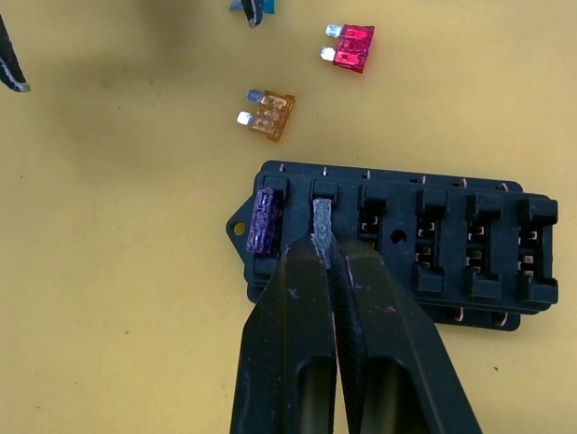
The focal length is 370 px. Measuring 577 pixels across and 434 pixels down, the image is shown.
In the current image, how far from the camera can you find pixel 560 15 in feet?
0.454

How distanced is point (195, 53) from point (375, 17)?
2.95 inches

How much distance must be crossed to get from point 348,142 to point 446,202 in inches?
1.67

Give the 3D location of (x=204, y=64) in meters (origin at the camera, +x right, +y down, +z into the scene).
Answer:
(-0.035, -0.063, 0.149)

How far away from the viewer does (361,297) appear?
0.067m

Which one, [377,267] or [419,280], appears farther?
[419,280]

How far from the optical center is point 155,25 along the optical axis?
0.503 ft

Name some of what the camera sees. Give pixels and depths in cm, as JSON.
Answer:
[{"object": "red fuse", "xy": [351, 48], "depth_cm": 14.1}, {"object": "grey fuse", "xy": [322, 231], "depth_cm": 10.2}, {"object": "black fuse box", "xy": [456, 263], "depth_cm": 11.5}, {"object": "orange fuse", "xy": [267, 114], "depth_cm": 14.1}, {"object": "purple fuse", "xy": [262, 221], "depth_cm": 11.7}]

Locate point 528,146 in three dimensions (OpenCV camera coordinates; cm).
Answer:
(8.8, -2.6, 13.1)

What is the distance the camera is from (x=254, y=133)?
0.463ft

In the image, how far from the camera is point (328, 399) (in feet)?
0.199

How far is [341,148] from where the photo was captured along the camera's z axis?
0.136 m

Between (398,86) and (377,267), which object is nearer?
(377,267)

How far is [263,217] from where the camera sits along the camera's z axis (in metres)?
0.117

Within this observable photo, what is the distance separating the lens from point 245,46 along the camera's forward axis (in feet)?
0.482

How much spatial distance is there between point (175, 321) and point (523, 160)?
0.465 feet

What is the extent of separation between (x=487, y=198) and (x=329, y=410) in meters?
0.086
